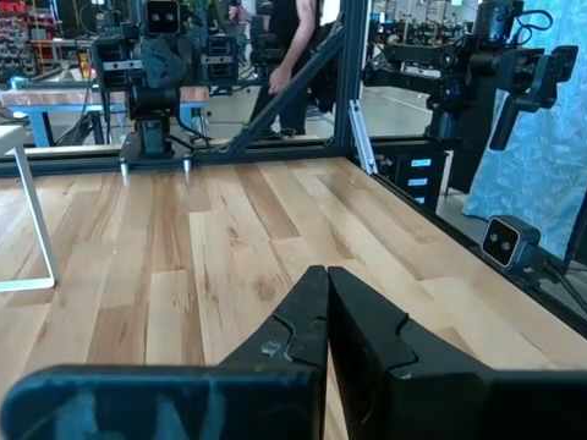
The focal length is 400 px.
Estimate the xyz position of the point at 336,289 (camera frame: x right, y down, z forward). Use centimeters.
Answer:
(1.0, 1.6, 8.9)

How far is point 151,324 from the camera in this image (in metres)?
0.340

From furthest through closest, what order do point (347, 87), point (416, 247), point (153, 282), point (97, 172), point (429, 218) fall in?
1. point (347, 87)
2. point (97, 172)
3. point (429, 218)
4. point (416, 247)
5. point (153, 282)

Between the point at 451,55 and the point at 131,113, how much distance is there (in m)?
0.583

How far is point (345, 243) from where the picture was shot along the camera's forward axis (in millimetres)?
482

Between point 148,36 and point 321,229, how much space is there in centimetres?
34.2

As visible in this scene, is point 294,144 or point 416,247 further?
point 294,144

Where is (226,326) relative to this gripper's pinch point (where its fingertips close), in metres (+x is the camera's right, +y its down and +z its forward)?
(-0.067, 0.072, 0.231)

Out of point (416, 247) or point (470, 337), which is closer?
point (470, 337)

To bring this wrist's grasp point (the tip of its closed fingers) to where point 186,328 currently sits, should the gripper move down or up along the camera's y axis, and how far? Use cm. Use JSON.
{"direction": "down", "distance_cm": 7.2}

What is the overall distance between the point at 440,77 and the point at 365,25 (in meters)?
0.180

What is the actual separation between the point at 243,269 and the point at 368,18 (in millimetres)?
564

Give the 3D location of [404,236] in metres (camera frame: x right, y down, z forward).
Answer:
(0.140, 0.021, 0.504)

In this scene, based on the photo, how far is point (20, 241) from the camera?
1.521 ft

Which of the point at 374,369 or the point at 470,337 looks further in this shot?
the point at 470,337

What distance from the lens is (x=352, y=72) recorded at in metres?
0.773

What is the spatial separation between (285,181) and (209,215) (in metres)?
0.179

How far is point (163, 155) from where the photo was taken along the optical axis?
727mm

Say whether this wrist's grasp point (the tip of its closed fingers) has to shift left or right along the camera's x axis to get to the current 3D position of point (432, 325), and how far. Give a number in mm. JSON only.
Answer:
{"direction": "right", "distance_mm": 114}

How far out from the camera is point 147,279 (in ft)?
1.317

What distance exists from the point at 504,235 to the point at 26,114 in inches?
77.17

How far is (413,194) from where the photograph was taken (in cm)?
90.0

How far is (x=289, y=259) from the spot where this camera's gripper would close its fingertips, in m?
0.334

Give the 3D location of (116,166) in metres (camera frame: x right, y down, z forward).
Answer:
(-0.323, -0.097, 0.720)

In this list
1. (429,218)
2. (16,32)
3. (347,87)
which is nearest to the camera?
(429,218)

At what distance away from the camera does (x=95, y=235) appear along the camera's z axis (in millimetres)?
482

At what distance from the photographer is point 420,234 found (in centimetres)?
50.9
